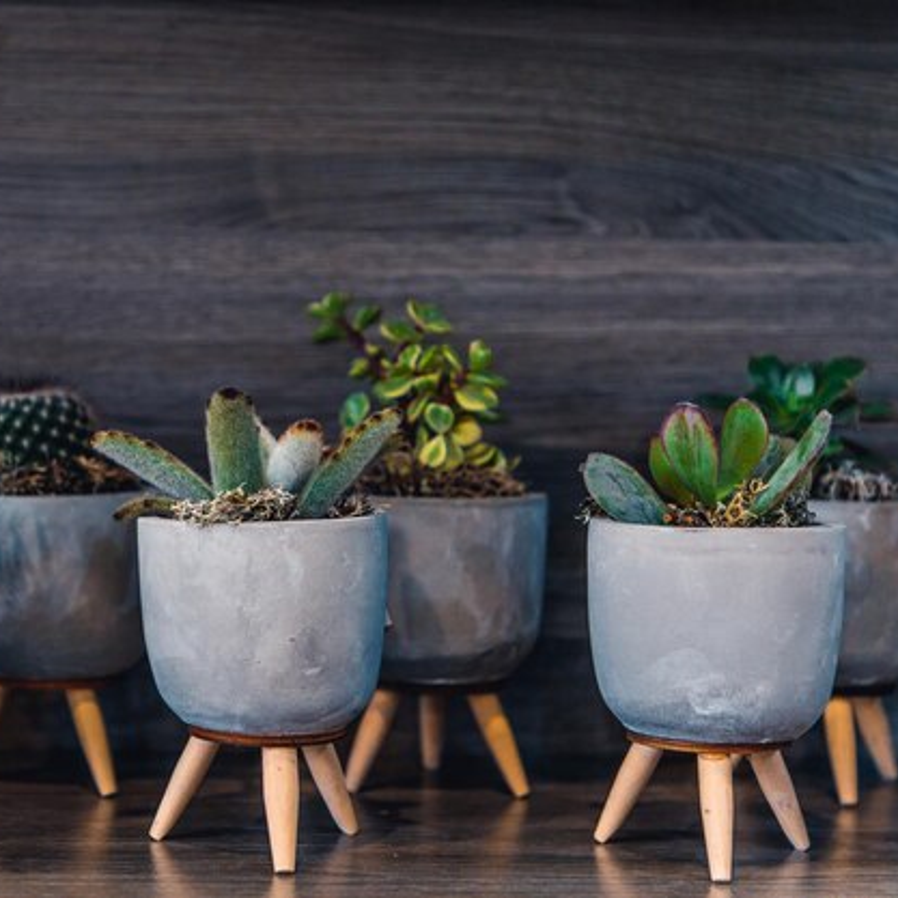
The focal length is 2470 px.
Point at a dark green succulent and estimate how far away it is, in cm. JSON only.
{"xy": [711, 472], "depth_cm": 91.0}
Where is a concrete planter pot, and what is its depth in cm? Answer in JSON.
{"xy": [48, 610], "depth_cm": 100.1}
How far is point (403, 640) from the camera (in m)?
1.00
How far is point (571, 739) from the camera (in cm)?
111.3
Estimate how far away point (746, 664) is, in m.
0.90
